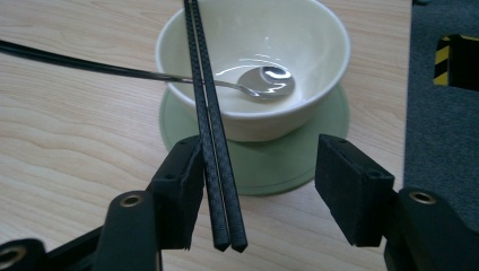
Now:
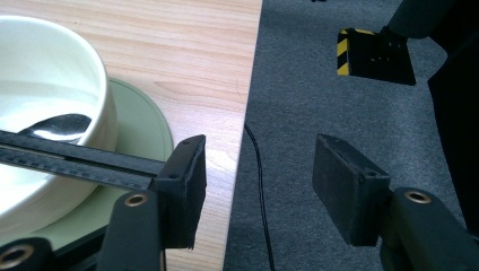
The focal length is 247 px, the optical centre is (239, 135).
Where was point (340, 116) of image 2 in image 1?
[433, 129]
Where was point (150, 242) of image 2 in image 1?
on the gripper
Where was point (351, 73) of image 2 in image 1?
[452, 84]
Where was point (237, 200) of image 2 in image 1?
hidden
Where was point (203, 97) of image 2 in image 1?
[366, 69]
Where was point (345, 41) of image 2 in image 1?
[446, 48]
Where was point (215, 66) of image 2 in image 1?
[372, 45]
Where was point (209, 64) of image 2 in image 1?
[367, 43]
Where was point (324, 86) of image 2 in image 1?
[416, 95]
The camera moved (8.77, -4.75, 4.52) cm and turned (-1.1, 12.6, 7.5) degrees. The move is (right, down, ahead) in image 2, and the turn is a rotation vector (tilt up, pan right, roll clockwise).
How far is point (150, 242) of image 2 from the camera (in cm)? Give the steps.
Match in image 1: it moves with the camera, so can't triangulate
Estimated depth ≈ 5.1 cm
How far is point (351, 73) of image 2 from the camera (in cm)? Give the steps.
Match in image 1: (452, 84)
Lens distortion: small
Without the rotation = (452, 84) rotated by (1.1, -12.6, -7.5) degrees = (365, 66)
Shift in x = 365 - 351 = 14 px
Pixels from centre = 365 - 239 = 126 px
Depth = (focal length * move right - pixels from centre * move ahead) / shift = (247 * 8.77 - 126 * 4.52) / 14 = (2166.19 - 569.52) / 14 = 1596.67 / 14 = 114.0 cm
